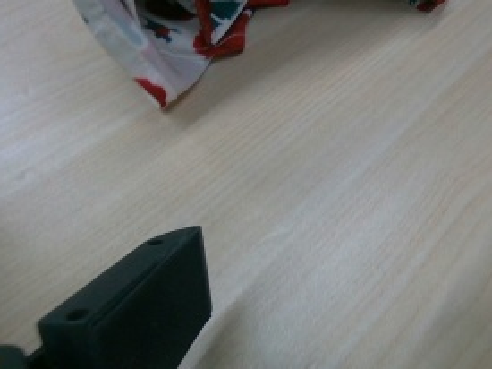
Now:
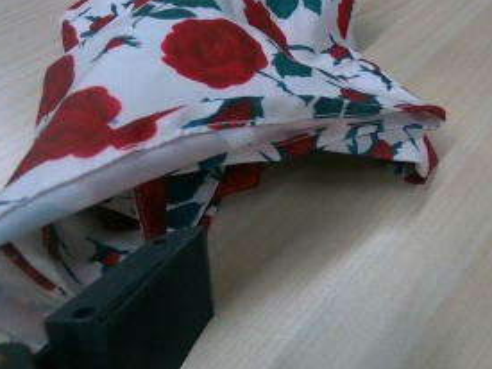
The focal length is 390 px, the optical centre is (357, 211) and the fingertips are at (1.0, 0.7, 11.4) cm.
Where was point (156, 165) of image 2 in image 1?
out of view
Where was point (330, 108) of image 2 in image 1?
out of view
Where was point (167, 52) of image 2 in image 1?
out of view
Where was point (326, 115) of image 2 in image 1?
out of view
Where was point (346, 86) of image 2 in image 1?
out of view
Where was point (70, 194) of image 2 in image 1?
out of view
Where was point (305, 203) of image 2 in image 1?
[329, 18]
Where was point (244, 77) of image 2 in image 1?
out of view
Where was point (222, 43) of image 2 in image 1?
out of view
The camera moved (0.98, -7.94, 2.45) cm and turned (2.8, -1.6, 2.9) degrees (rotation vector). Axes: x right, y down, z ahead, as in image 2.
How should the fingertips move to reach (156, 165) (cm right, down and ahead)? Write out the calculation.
Match in image 1: out of view, so can't triangulate
Estimated depth ≈ 10.2 cm
Right of the camera = (x − centre x) × depth ÷ focal length = (156 − 357) × 10.2 ÷ 390 = -5.3 cm
Down from the camera = (y − centre y) × depth ÷ focal length = (165 − 211) × 10.2 ÷ 390 = -1.2 cm
From the fingertips = (right, down, depth) − fingertips = (-5.3, -1.2, 10.2) − (1.0, 0.7, 11.4) = (-6.3, -1.9, -1.2) cm
Between the fingers? no
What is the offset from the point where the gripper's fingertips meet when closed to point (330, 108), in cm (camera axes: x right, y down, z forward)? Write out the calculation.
Match in image 1: out of view, so can't triangulate
Estimated depth ≈ 12.4 cm
Right of the camera = (x − centre x) × depth ÷ focal length = (330 − 357) × 12.4 ÷ 390 = -0.9 cm
Down from the camera = (y − centre y) × depth ÷ focal length = (108 − 211) × 12.4 ÷ 390 = -3.3 cm
From the fingertips = (right, down, depth) − fingertips = (-0.9, -3.3, 12.4) − (1.0, 0.7, 11.4) = (-1.9, -4.0, 1.0) cm
Between the fingers? no
